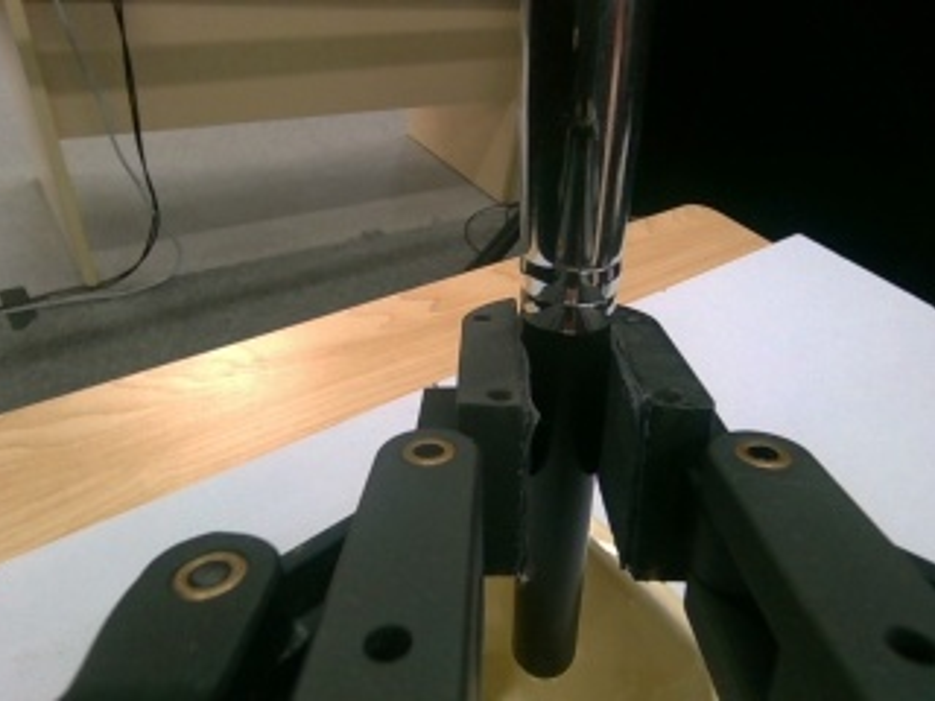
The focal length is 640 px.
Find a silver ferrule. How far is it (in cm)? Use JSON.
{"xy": [582, 33], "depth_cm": 7.3}
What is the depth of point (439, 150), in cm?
227.7
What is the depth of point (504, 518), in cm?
8.1
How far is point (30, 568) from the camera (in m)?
0.235
